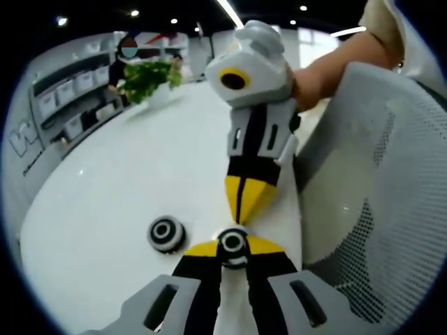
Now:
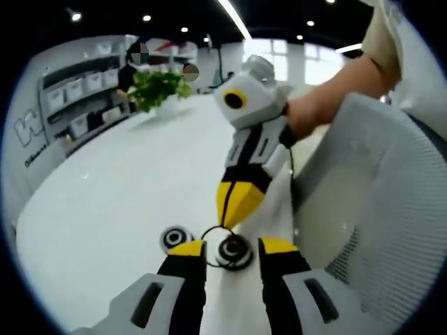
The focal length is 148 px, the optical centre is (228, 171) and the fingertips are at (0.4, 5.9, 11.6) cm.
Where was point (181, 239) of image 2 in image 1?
[169, 231]
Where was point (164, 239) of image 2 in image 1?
[151, 233]
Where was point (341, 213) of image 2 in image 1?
[345, 196]
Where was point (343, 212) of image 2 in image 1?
[348, 194]
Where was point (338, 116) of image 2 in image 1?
[339, 90]
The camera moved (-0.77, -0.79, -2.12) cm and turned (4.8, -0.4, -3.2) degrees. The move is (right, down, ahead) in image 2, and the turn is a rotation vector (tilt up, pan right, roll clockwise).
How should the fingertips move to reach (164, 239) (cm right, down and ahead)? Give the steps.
Match in image 1: (151, 233)
Lens distortion: too large to triangulate
Depth by eye ≈ 15.7 cm
Right of the camera ≈ -7.9 cm
Down from the camera ≈ 8.5 cm
From the fingertips = (right, down, depth) − fingertips = (-7.9, 8.5, 15.7) − (0.4, 5.9, 11.6) = (-8.3, 2.6, 4.1) cm
Between the fingers? no
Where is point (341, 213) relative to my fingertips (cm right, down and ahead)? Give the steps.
Match in image 1: (345, 196)
Lens distortion: too large to triangulate
Depth by eye ≈ 14.4 cm
Right of the camera ≈ 14.4 cm
Down from the camera ≈ 5.5 cm
From the fingertips = (right, down, depth) − fingertips = (14.4, 5.5, 14.4) − (0.4, 5.9, 11.6) = (14.0, -0.4, 2.8) cm
Between the fingers? no
